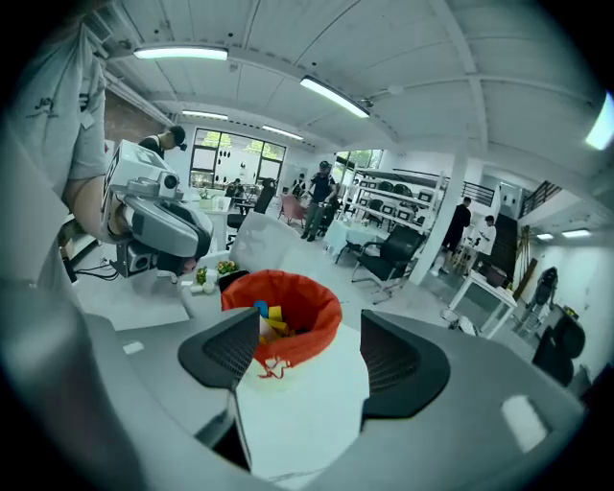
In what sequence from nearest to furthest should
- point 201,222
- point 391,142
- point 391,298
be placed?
point 201,222
point 391,298
point 391,142

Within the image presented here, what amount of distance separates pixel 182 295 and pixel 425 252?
3.393 m

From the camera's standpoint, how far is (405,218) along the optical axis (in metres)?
2.380

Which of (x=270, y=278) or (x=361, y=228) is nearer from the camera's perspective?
(x=270, y=278)

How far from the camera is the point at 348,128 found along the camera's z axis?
10.486ft

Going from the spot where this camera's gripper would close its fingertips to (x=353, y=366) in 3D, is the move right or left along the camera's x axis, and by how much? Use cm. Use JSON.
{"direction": "right", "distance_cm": 12.5}

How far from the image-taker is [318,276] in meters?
2.062

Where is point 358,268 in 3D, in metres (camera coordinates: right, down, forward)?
(0.926, 0.537, 2.513)

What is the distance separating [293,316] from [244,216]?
7.211 feet

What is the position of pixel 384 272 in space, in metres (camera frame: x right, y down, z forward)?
(0.901, 0.403, 1.557)

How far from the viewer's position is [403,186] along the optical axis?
235.4 centimetres

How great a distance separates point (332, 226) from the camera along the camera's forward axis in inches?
107.69

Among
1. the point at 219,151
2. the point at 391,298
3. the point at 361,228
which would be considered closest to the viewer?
the point at 391,298

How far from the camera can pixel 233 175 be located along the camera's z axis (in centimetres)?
510.6

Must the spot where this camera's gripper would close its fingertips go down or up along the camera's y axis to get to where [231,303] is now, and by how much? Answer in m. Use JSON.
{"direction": "down", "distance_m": 0.044}

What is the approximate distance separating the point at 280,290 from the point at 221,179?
6183 mm

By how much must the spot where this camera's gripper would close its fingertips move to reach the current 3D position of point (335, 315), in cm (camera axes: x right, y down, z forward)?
(4.9, 6.1, 9.3)

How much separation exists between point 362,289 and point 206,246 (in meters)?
2.184

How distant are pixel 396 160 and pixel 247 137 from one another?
27.184 feet

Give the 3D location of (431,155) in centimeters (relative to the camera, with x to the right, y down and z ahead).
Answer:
(629.4, -418.3, 543.2)

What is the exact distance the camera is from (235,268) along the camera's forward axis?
87.4 cm

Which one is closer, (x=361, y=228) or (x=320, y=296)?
(x=320, y=296)

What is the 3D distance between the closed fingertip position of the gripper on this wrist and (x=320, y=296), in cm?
17.2

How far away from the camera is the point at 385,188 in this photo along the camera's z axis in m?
2.710

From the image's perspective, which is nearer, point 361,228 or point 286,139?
point 361,228

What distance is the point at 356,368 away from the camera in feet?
0.930

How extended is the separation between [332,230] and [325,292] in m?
2.488
